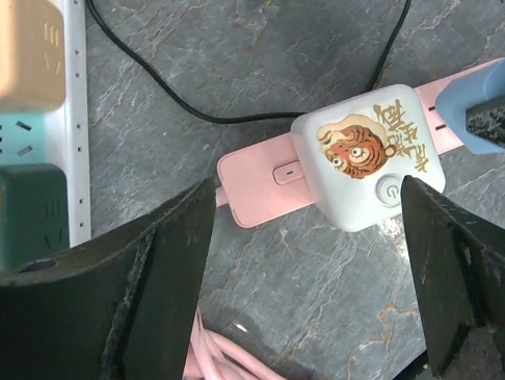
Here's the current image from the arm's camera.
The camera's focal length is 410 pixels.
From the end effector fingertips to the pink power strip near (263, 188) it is 8.9 cm.
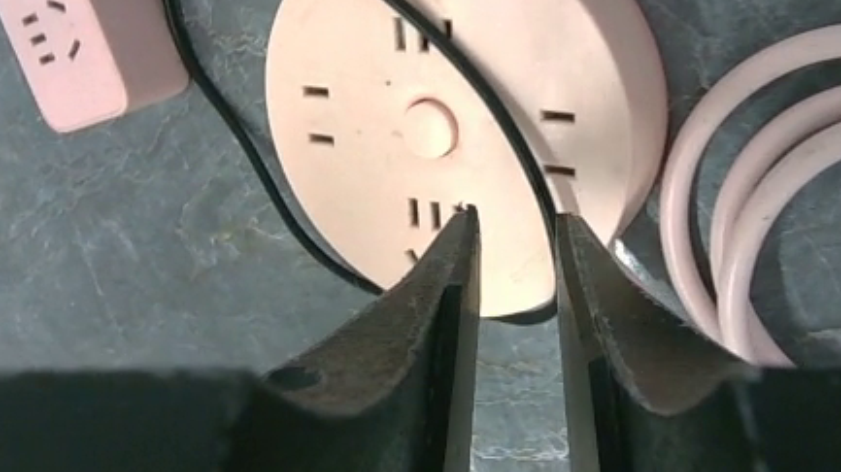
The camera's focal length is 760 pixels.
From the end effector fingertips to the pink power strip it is 15.9 cm.
